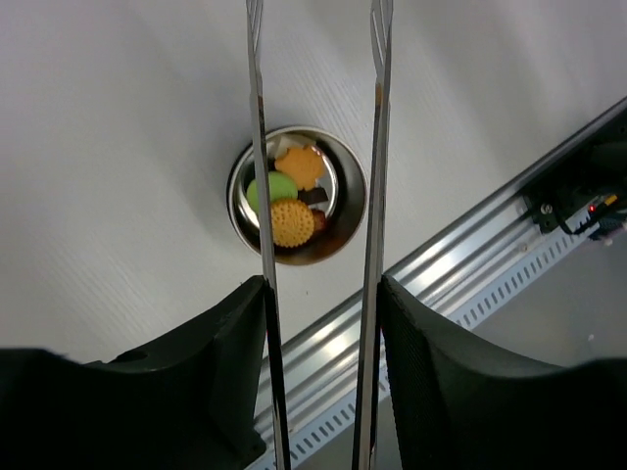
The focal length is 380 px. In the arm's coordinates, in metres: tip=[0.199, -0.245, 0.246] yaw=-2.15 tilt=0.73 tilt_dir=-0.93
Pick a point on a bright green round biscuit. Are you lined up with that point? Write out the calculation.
Bright green round biscuit: at (281, 185)
Where the gripper would land if lowered vertically: (256, 213)
Error right in the picture ≈ 0.021 m
Error up in the picture ≈ 0.026 m
Picture right, in the arm's axes = (cos(yaw), sin(yaw)) = (cos(-2.15), sin(-2.15)) = (-0.547, -0.837)
Picture up, in the arm's axes = (-sin(yaw), cos(yaw)) = (0.837, -0.547)
Move = error right × picture right + error up × picture up = 0.021 × (-0.547, -0.837) + 0.026 × (0.837, -0.547) = (0.010, -0.032) m
Target = tip + move = (0.199, -0.245) + (0.010, -0.032) = (0.209, -0.277) m
Length of the move = √(0.010² + (-0.032)²) = 0.034 m
Lined up (within 0.02 m)? 0.034 ≥ 0.02, so no
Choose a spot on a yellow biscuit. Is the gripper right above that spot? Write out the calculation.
Yellow biscuit: at (292, 217)
Where the gripper would land if lowered vertically: (256, 213)
Error right in the picture ≈ 0.029 m
Error up in the picture ≈ -0.002 m
Picture right, in the arm's axes = (cos(yaw), sin(yaw)) = (cos(-2.15), sin(-2.15)) = (-0.547, -0.837)
Picture up, in the arm's axes = (-sin(yaw), cos(yaw)) = (0.837, -0.547)
Move = error right × picture right + error up × picture up = 0.029 × (-0.547, -0.837) + (-0.002) × (0.837, -0.547) = (-0.018, -0.023) m
Target = tip + move = (0.199, -0.245) + (-0.018, -0.023) = (0.181, -0.268) m
Length of the move = √((-0.018)² + (-0.023)²) = 0.029 m
Lined up (within 0.02 m)? 0.029 ≥ 0.02, so no
